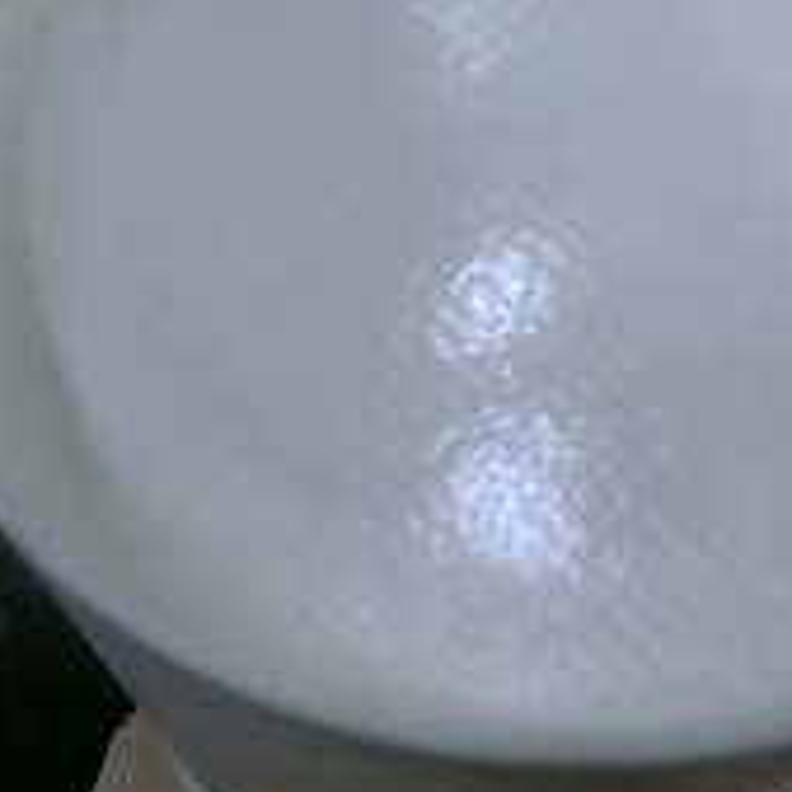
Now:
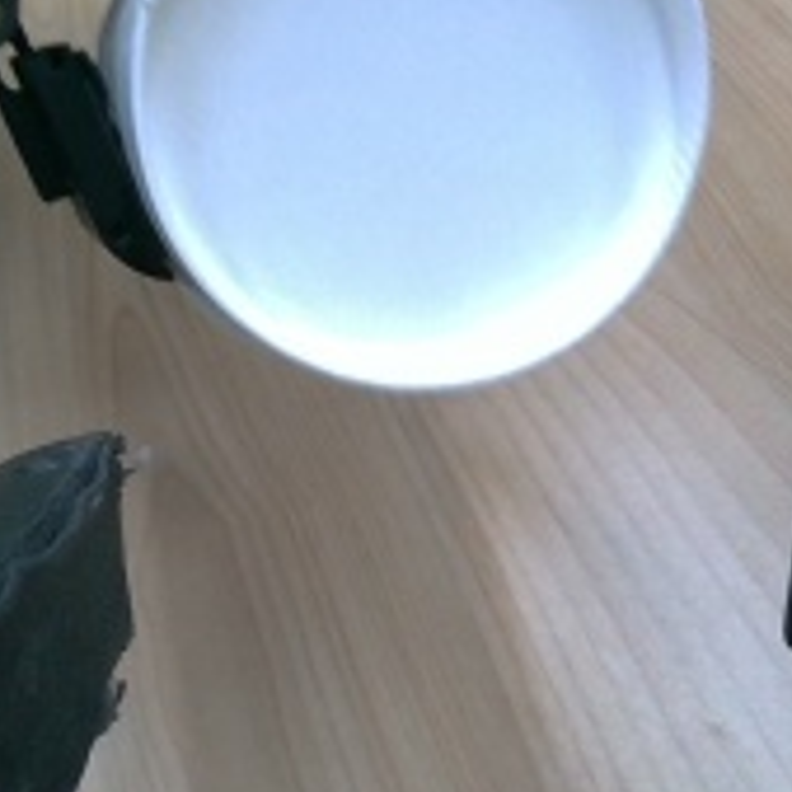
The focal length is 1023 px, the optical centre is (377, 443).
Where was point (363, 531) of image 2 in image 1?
hidden
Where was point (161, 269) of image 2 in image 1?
moved
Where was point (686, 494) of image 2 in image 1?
out of view
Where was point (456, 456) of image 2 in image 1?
hidden
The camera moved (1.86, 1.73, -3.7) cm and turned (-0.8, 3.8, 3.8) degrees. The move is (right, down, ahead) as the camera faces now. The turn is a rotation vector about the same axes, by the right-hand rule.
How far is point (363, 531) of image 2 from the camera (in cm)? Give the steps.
In image 1: hidden, so can't triangulate
Depth by eye: about 21.5 cm
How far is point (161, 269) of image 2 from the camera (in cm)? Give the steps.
In image 1: it moved, so can't triangulate
Depth by eye: about 17.2 cm
